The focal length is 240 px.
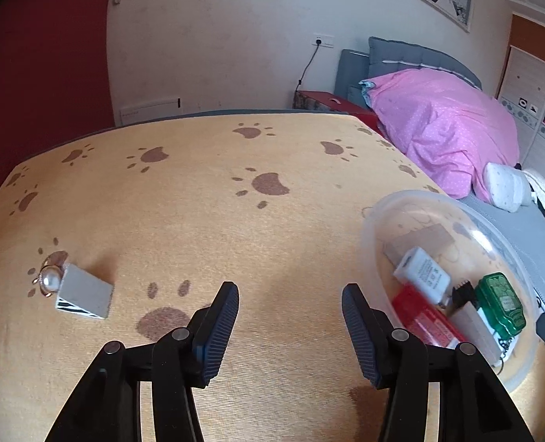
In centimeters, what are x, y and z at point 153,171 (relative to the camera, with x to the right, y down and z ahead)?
(-14.4, -6.0, 26.5)

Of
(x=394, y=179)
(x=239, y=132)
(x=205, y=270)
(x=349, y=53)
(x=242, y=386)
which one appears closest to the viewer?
(x=242, y=386)

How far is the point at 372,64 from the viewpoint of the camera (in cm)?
130.9

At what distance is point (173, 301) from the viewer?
15.7 cm

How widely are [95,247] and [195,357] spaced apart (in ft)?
0.582

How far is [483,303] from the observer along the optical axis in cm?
14.2

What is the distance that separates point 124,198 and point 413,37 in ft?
7.699

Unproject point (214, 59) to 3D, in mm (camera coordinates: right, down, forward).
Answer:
(-373, -986, 1214)

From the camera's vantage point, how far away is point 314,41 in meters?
1.288

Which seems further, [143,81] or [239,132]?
[143,81]

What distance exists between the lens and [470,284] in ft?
0.504

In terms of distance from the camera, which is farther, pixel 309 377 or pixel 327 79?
pixel 327 79

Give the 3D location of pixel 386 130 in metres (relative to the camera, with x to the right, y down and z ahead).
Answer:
(0.658, -0.534, 1.239)

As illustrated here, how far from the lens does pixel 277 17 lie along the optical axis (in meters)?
1.122

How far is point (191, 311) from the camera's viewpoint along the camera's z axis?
0.154 metres

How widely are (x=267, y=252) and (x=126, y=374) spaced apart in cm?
14.9

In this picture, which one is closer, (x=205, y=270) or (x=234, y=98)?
(x=205, y=270)

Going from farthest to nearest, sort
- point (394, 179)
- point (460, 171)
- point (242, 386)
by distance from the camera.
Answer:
1. point (460, 171)
2. point (394, 179)
3. point (242, 386)

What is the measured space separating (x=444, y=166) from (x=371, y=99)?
673 millimetres

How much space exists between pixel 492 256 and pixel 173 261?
1.176ft

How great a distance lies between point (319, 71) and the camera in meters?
1.448

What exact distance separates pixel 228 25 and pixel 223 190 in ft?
4.704

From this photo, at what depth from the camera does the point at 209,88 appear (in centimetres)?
133.4
